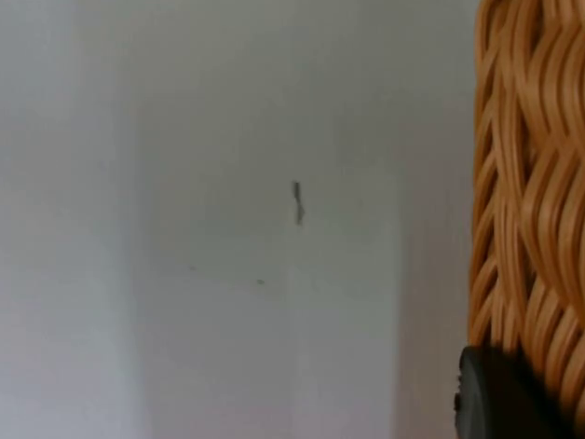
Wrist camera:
**Question:** How far from point (3,429) is point (410,302) in centimetres? Digits only.
**Answer:** 13.2

**Question:** Say whether point (204,201) sits closer to the lens than point (410,302) does. (Y/N)
**Answer:** Y.

**Question:** Can you tell how far point (320,171) is from the camera in centimetres? Digits only.
**Answer:** 18.1

**Question:** Find the depth of point (93,226). Answer in centimetres. Digits only.
**Answer:** 15.5

**Question:** Find the depth of point (369,396). Answer in centimetres. Digits only.
**Answer:** 20.4

**Question:** Depth reading at point (3,429) in centimetres? Digits only.
**Answer:** 15.3

